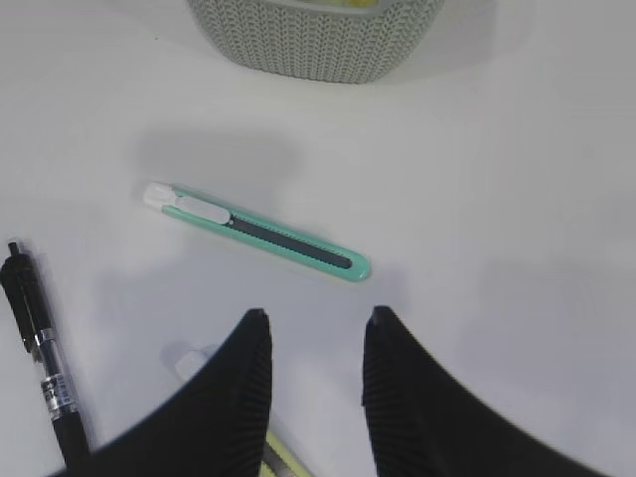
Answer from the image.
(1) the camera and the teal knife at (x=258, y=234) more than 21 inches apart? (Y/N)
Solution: N
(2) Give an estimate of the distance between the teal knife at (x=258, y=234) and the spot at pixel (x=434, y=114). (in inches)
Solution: approximately 5.3 inches
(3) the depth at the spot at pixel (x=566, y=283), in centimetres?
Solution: approximately 27.3 centimetres
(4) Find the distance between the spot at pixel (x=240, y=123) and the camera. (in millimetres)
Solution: approximately 296 millimetres
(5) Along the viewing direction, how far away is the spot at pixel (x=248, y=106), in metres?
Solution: approximately 0.300 metres
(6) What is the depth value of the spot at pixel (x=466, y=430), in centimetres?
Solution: approximately 6.9 centimetres
